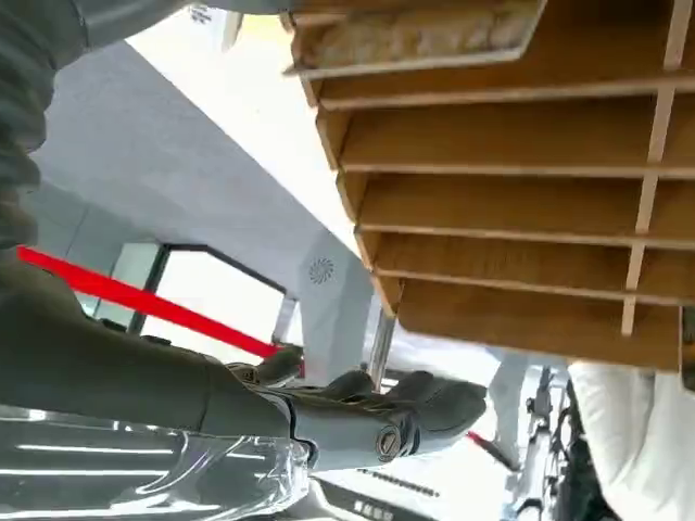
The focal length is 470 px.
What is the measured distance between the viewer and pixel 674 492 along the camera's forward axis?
70.4 cm

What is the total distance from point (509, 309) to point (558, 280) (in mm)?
34

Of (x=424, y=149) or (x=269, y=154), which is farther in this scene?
(x=269, y=154)

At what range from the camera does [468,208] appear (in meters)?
0.17

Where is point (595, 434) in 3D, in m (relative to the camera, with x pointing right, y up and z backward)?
(0.414, -0.291, -0.770)

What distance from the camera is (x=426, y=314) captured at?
0.21 m

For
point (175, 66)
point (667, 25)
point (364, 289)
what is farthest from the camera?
point (364, 289)

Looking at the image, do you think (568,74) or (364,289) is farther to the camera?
(364,289)

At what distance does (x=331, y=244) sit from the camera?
1565mm

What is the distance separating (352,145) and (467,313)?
0.09 metres

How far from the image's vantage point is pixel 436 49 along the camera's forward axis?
0.305ft

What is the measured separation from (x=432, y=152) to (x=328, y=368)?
4.267ft

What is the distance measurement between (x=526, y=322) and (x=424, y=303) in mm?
45

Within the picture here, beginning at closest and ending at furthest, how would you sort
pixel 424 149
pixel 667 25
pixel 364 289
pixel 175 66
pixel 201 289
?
pixel 667 25, pixel 424 149, pixel 175 66, pixel 364 289, pixel 201 289

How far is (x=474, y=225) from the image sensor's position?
0.16 metres

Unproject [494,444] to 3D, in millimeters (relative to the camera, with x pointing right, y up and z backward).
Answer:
(1014, -1269, -3198)

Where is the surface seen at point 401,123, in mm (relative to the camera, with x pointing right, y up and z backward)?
(19, 48, -165)

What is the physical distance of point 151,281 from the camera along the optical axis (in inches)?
138.67

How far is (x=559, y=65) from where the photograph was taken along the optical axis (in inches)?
4.77

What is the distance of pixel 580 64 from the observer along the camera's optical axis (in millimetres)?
119

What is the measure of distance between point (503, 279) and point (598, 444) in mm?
751

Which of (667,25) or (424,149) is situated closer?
(667,25)

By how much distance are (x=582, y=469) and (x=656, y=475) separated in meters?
1.19
